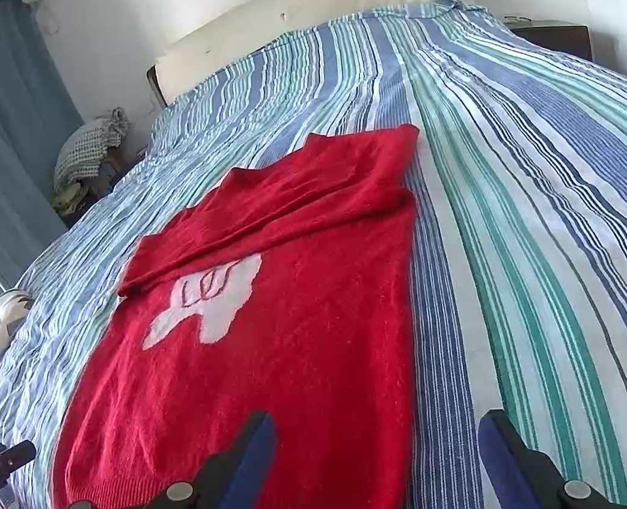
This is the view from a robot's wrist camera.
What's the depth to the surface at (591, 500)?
1.9 in.
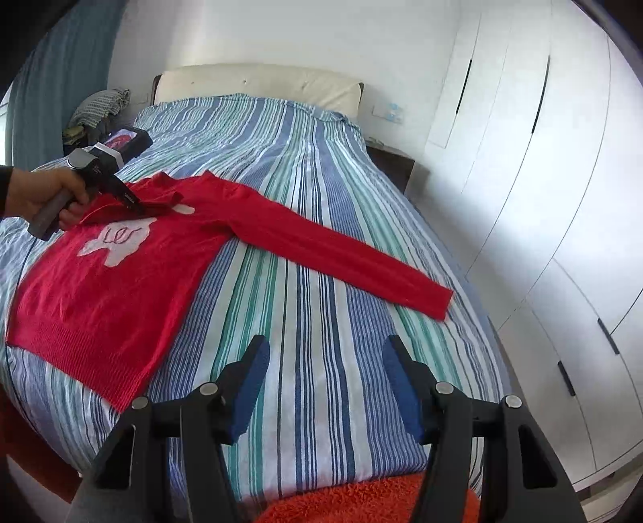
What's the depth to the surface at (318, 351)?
9.3 in.
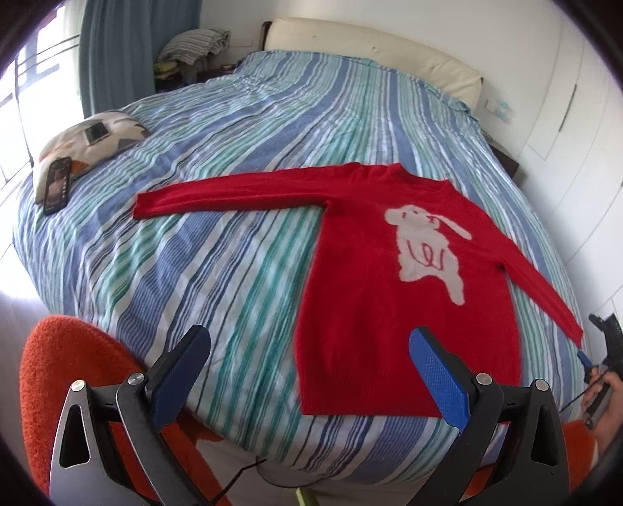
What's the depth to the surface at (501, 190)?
22.9 in.
